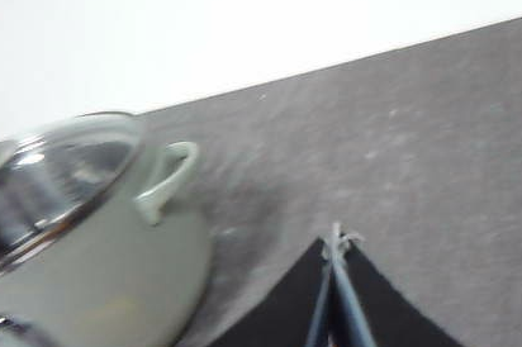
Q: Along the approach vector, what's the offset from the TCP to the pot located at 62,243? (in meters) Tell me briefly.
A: 0.190 meters or so.
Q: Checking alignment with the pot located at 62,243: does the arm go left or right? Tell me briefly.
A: My answer: left.
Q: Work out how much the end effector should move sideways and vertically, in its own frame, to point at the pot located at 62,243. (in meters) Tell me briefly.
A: Move the gripper 0.163 meters left and 0.108 meters down.
